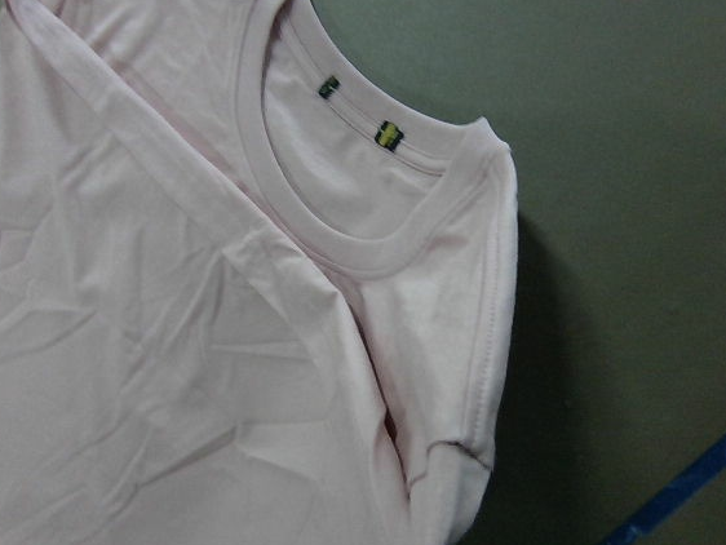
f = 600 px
The spot at pixel (566, 213) — depth? 28.6 cm.
Looking at this photo, is the spot at pixel (230, 88) farther from the camera than the spot at pixel (516, 349)? Return a boolean. True
Kindly provide the distance between the spot at pixel (638, 88) and the spot at pixel (587, 137). 3.2 cm.
Identify whichever of the spot at pixel (38, 138) and the spot at pixel (473, 475) lies farther from the camera. The spot at pixel (38, 138).
How far is the spot at pixel (38, 138) away from the spot at pixel (566, 213)? 31.9 cm.
What's the distance between the spot at pixel (473, 475) and the spot at pixel (230, 88)? 25.3 cm.
How far is the spot at pixel (638, 88) from where the picture was taken? 28.0 cm.
